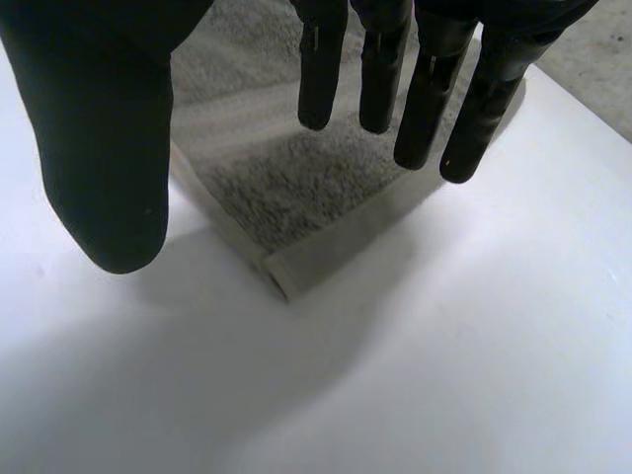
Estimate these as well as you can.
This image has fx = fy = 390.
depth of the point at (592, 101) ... 52.8 cm
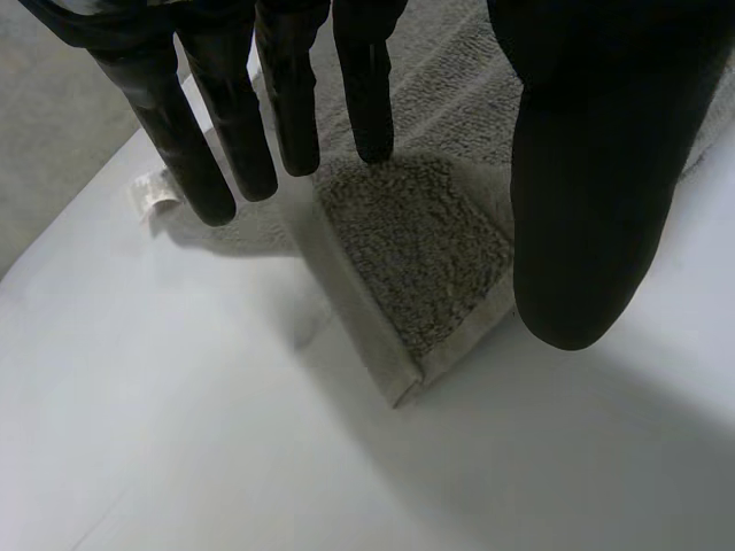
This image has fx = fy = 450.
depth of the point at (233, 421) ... 20.1 cm
